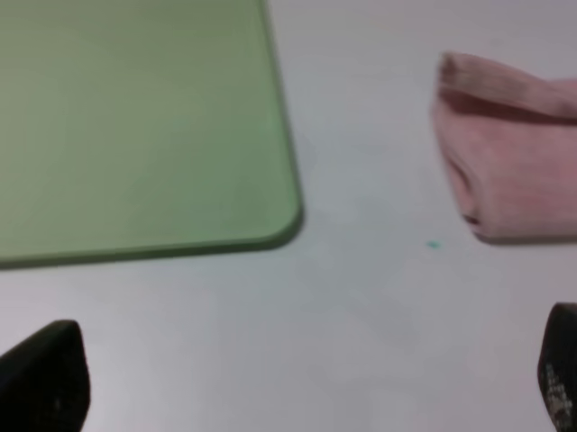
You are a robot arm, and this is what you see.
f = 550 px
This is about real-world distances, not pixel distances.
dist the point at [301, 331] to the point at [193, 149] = 167 mm
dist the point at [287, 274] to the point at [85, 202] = 154 mm
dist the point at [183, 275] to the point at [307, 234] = 92 mm
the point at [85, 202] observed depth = 393 mm
